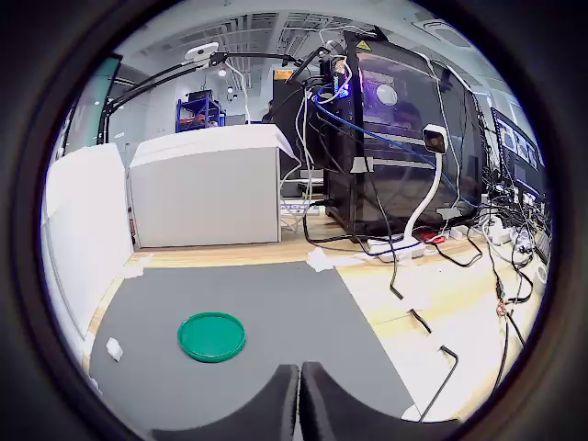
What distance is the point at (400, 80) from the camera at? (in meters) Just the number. 0.421
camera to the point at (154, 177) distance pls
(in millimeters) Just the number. 429
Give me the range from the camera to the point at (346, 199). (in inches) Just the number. 20.8
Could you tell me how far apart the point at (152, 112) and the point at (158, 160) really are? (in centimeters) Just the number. 447.3
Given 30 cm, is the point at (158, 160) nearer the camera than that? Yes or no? no
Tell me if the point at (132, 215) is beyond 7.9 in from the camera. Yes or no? yes
